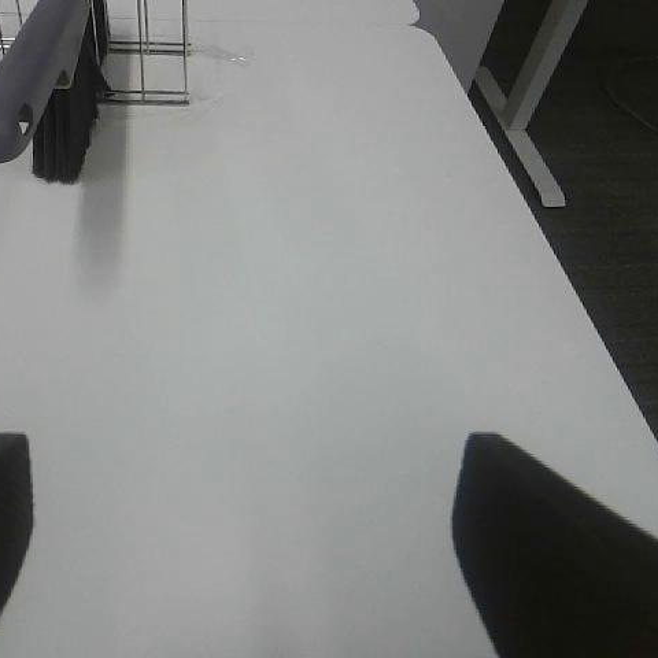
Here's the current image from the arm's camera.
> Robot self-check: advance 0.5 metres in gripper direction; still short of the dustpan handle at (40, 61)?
no
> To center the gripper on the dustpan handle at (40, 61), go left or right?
left
